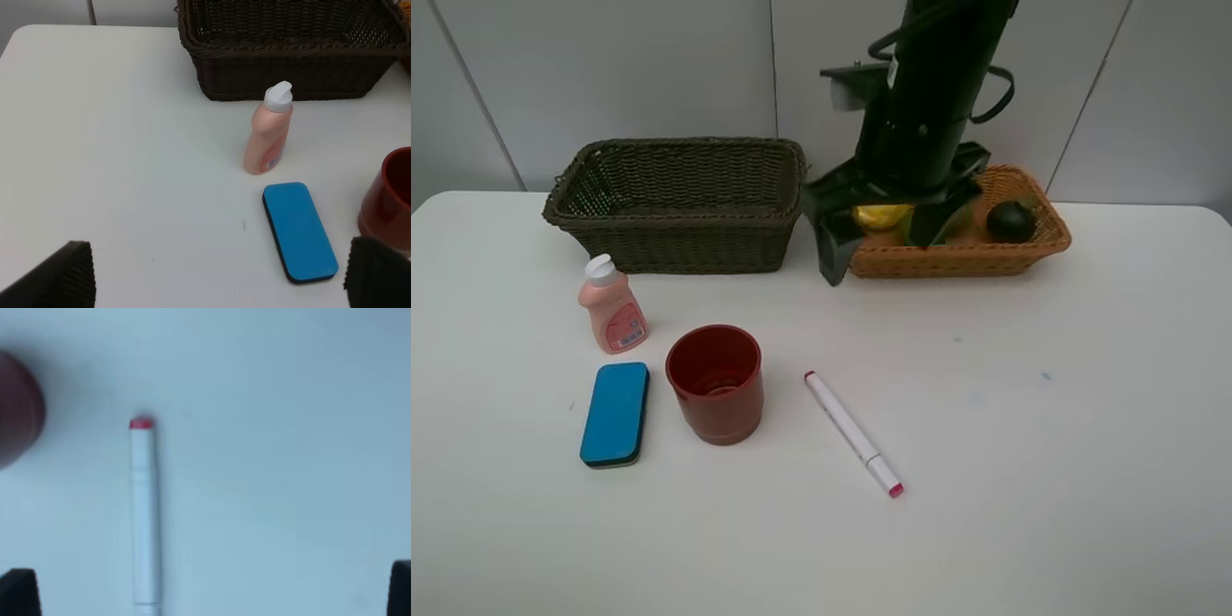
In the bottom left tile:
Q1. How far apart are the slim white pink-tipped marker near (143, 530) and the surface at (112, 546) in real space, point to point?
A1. 2.8 centimetres

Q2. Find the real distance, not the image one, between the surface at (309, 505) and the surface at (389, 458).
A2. 5.3 centimetres

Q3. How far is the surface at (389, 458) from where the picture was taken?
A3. 27.2 centimetres

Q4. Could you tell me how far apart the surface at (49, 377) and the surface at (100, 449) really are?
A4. 5.1 centimetres

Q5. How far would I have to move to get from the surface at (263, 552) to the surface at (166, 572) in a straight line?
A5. 6.4 centimetres

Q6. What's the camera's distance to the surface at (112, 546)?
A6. 29.5 centimetres

